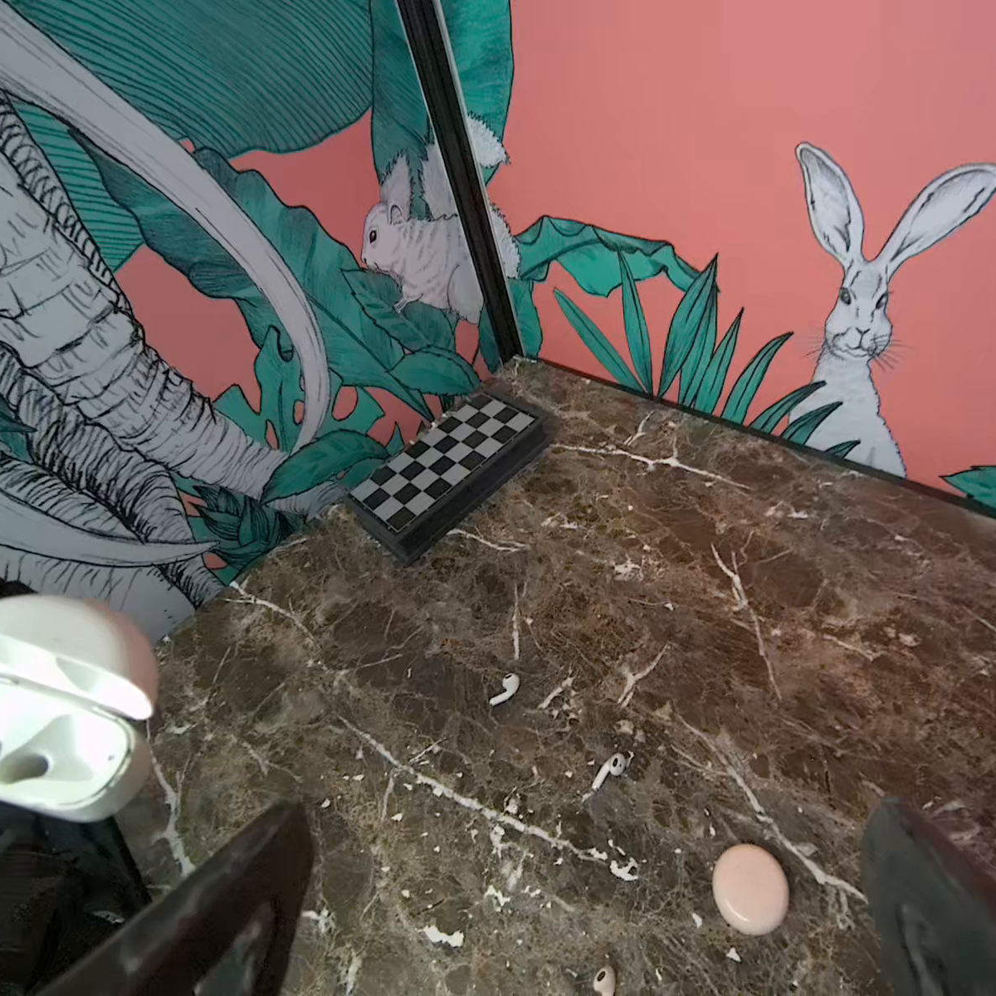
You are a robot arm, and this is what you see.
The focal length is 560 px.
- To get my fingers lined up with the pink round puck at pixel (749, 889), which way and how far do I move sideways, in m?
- right by 0.115 m
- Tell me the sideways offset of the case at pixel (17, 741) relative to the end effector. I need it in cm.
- left by 13.0 cm
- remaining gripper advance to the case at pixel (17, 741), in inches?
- around 1.3 in
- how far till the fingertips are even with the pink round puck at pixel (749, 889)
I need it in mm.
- around 166 mm
